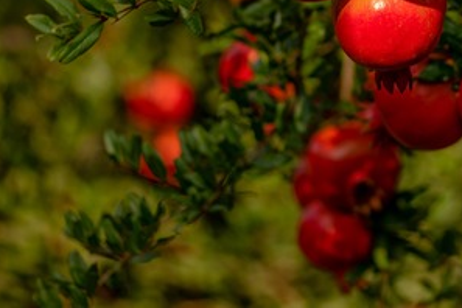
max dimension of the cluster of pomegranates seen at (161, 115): 0.17 metres
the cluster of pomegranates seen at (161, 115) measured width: 0.10 metres
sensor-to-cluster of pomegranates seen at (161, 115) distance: 2.36 metres
